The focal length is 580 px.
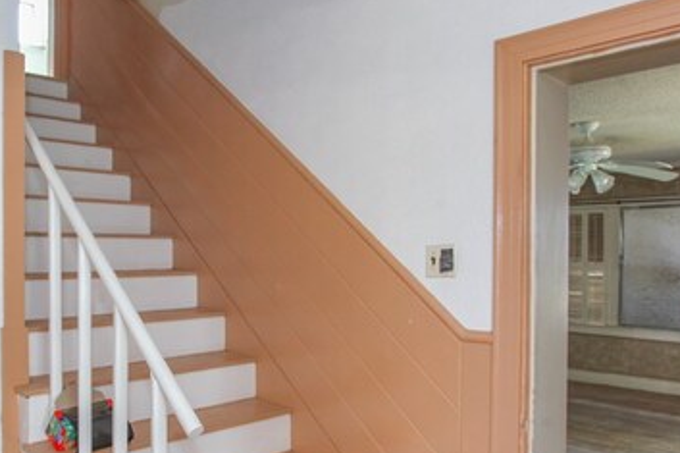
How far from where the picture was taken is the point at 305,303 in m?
2.38

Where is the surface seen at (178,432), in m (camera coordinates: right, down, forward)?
(-0.61, 0.78, 2.05)

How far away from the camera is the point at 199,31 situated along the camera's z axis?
9.83ft

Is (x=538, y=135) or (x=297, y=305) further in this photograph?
(x=297, y=305)

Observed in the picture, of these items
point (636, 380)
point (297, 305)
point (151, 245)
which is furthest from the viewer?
point (636, 380)

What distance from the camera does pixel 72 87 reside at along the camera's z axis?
13.3ft

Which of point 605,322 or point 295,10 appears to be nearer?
point 295,10

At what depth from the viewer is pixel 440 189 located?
80.6 inches

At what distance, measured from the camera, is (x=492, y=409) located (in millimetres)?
1880

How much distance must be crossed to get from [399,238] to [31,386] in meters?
1.41

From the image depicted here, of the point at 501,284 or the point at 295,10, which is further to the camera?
the point at 295,10

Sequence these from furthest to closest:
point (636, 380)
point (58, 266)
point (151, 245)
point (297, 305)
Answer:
point (636, 380)
point (151, 245)
point (297, 305)
point (58, 266)

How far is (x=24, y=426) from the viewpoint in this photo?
1.80 metres

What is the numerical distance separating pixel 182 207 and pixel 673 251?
19.3 feet

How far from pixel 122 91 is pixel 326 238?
77.4 inches

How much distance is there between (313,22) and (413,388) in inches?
59.4

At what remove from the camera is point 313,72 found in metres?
2.45

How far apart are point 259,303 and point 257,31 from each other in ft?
4.08

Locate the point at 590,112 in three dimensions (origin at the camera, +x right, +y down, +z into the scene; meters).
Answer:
(1.65, -0.75, 4.37)

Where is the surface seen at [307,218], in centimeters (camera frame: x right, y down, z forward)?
(-15, -3, 240)

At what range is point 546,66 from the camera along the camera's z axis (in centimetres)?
190

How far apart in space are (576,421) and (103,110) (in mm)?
4774

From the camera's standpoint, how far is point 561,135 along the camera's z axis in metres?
2.06
